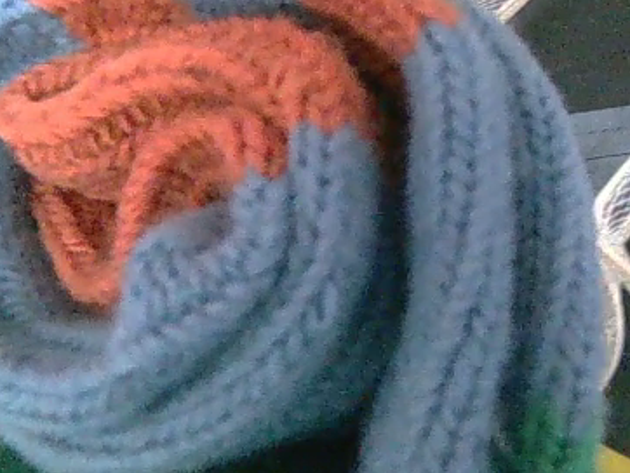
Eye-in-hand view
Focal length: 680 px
Prompt: Let me know the depth of the striped sock at pixel x=251, y=265. Reply in plain English.
Response: 2.1 inches.

Prompt: So how far is the striped sock at pixel x=251, y=265 from pixel x=623, y=145? Reply in plain English.
Response: Somewhere around 6.2 inches.

Prompt: How far does pixel x=623, y=145 lie from the point of view of this shot? Reply in plain English.
Response: Pixel x=623, y=145 sits about 7.0 inches away.

Prompt: distance from camera to pixel x=42, y=242? Reply in plain English.
Response: Its depth is about 2.7 inches.

Prompt: Tell me the distance from the viewpoint to pixel x=608, y=150. Reply in plain English.
Response: About 7.1 inches.

Prompt: What is the depth value of pixel x=63, y=150? Reply in plain English.
Response: About 2.4 inches.

